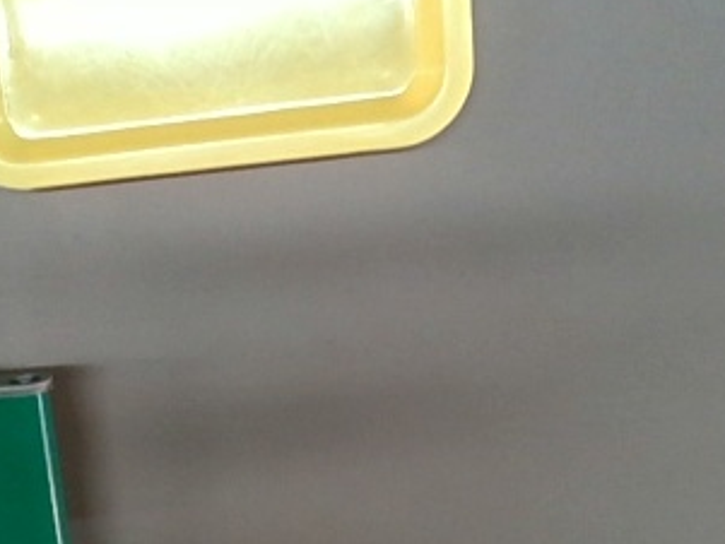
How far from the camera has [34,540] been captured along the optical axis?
0.461m

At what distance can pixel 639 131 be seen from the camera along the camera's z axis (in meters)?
0.516

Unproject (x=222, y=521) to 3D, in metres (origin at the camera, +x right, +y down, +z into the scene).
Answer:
(-0.082, 0.147, 0.536)

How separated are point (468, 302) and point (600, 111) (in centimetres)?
11.7

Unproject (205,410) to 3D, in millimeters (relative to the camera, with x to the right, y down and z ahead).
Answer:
(-90, 79, 523)

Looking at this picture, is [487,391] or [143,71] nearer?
[143,71]

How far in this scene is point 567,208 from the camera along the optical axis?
0.520 m

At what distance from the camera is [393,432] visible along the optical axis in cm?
53.4

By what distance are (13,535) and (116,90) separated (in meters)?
0.242

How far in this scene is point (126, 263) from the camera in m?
0.506

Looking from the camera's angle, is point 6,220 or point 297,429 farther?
point 297,429

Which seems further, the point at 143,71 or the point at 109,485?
the point at 109,485

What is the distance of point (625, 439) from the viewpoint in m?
0.545

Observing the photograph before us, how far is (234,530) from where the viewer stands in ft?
1.763

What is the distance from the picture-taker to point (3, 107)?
0.483 m

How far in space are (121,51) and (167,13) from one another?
3.1 centimetres

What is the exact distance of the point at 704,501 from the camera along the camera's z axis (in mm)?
555

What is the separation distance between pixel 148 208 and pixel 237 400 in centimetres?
11.9

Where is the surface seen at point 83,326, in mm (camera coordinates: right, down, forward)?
(-157, 30, 510)

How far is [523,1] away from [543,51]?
27mm

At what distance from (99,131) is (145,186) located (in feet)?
0.124
